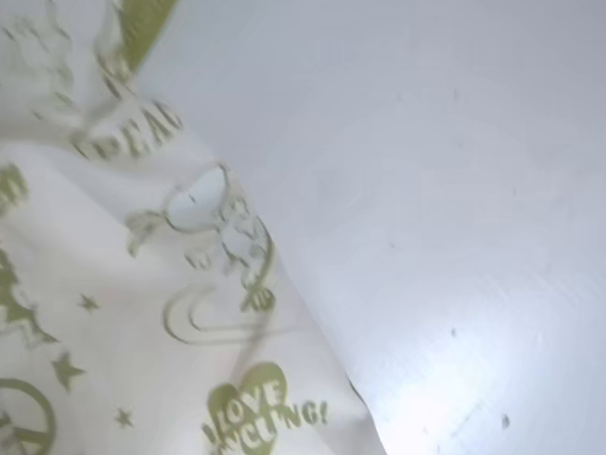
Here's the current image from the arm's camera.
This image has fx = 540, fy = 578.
Can you tell me whether the spot at pixel x=603, y=0 or the spot at pixel x=332, y=415 is closer to the camera?
spot at pixel x=332, y=415
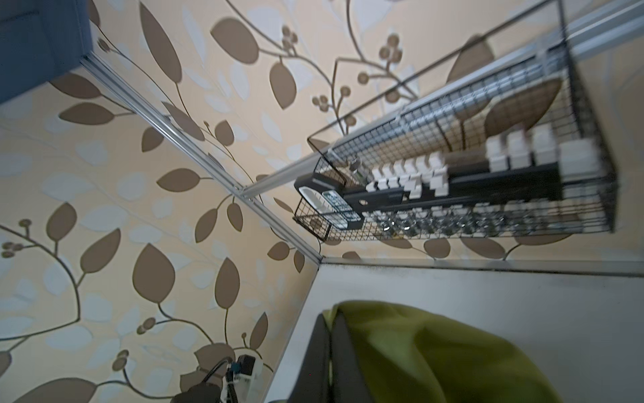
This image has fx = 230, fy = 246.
Can you tell me whether the spot at pixel x=419, y=206 or the spot at pixel x=340, y=371 is closer to the camera?
spot at pixel x=340, y=371
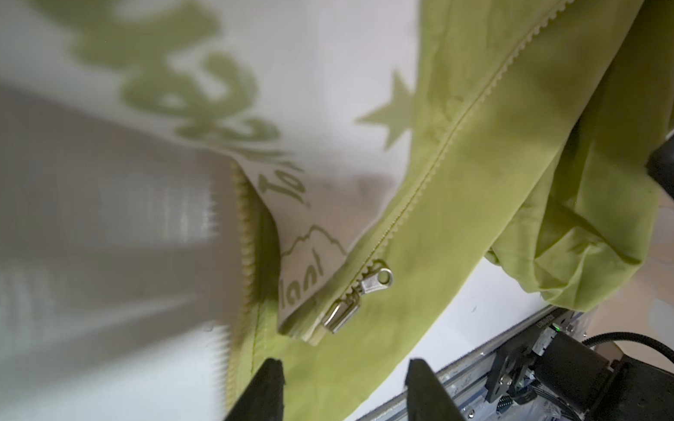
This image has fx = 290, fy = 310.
Can you tell me whether the spot at pixel x=403, y=285 or the spot at pixel x=190, y=184 is closer to the camera?
spot at pixel x=190, y=184
